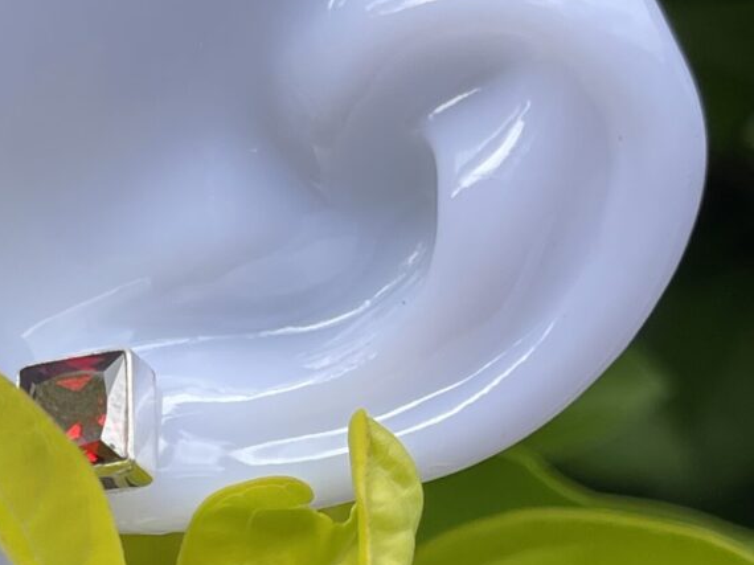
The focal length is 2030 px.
The estimated depth of the earring at pixel (x=102, y=410) from the camera is 14.4 cm.
In camera coordinates, the spot at (x=498, y=394) has a depth of 14.5 cm.
The spot at (x=495, y=166) is at a depth of 14.1 cm.
The spot at (x=158, y=225) lies at roughly 14.8 cm from the camera.
The vector from the spot at (x=498, y=394) to the earring at pixel (x=102, y=410) has a length of 2.8 cm.
From the lens, the spot at (x=475, y=211) is about 14.1 cm away.
